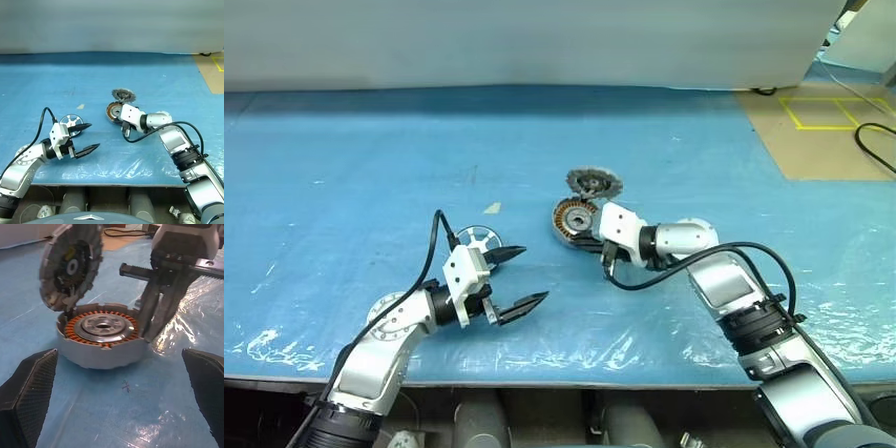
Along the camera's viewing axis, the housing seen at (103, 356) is 15.5 centimeters out.
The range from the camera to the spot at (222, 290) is 36.4 centimeters.
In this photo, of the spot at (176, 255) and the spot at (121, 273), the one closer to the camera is the spot at (176, 255).
